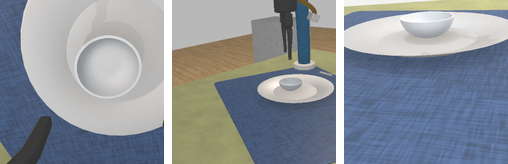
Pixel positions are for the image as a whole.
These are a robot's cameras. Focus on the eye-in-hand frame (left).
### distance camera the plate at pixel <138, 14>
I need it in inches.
about 7.7 in

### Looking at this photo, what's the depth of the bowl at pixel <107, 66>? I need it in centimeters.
about 22.3 cm

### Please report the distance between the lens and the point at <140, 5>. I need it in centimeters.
about 19.1 cm

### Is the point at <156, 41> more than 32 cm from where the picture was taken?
no

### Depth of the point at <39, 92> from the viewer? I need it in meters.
about 0.239 m

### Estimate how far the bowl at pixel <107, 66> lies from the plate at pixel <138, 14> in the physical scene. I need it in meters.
about 0.074 m

